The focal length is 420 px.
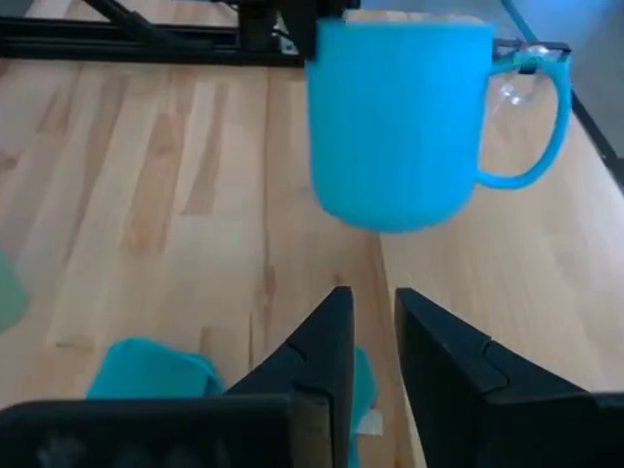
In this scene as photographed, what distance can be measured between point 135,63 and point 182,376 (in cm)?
47.0

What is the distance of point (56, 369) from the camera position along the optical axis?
362 mm

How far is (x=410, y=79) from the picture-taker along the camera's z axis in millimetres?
156

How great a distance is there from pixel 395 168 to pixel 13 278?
35.6 cm

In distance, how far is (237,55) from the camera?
2.020 ft

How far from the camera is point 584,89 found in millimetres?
2164

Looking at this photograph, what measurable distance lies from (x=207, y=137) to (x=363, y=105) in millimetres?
402

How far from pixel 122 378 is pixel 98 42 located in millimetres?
496

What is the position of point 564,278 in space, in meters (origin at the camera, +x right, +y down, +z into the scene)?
(0.262, 0.046, 0.419)

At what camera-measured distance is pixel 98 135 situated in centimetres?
52.7

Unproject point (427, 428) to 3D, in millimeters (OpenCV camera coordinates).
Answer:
(23, 39, 83)

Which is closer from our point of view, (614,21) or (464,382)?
(464,382)

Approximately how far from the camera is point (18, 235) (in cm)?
43.8

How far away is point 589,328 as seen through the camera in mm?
388

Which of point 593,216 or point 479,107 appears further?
point 593,216

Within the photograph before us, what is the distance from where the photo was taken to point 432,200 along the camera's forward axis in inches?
6.96

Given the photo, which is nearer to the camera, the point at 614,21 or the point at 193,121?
the point at 193,121
